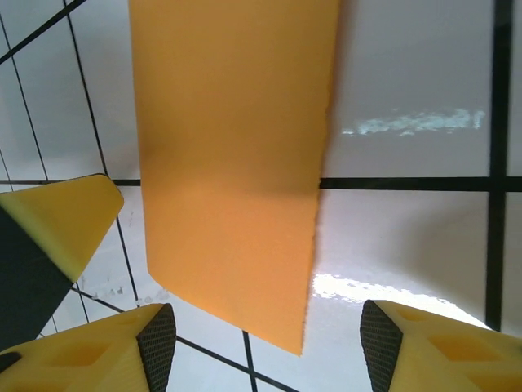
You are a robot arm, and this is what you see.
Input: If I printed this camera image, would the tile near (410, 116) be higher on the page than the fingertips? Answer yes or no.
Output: yes
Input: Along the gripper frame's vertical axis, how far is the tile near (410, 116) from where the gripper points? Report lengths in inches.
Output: up by 2.1 in
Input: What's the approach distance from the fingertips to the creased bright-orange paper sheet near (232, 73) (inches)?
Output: 2.5 in
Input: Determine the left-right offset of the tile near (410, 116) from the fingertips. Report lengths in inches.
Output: right by 1.6 in
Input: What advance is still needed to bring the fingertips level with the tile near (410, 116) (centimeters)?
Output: 2.4 cm
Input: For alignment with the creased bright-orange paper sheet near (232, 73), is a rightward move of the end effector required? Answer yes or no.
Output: no
